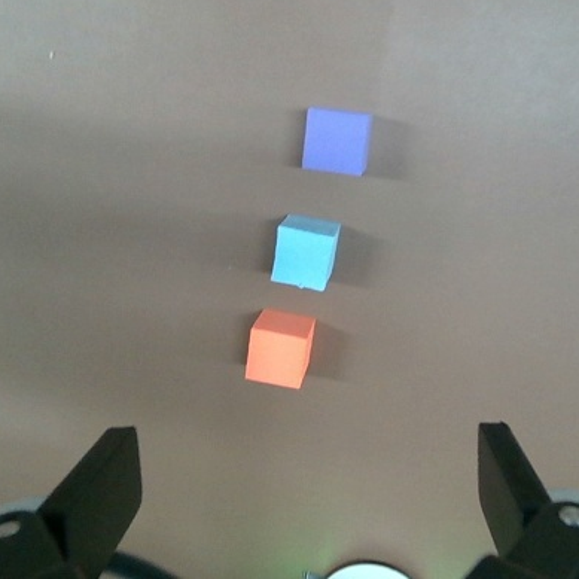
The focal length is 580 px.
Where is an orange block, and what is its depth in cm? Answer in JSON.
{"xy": [279, 349], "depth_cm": 62.8}
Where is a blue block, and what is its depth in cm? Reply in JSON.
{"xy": [305, 250], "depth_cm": 59.3}
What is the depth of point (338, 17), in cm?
59.8
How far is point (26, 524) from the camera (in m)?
0.105
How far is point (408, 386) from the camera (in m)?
0.681
